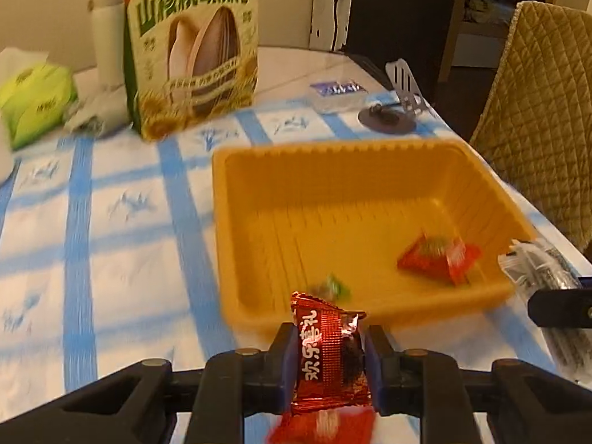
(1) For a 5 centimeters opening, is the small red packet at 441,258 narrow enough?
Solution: yes
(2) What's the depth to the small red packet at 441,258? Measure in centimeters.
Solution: 36.8 centimeters
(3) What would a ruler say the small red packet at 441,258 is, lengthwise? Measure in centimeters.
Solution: 6.2 centimeters
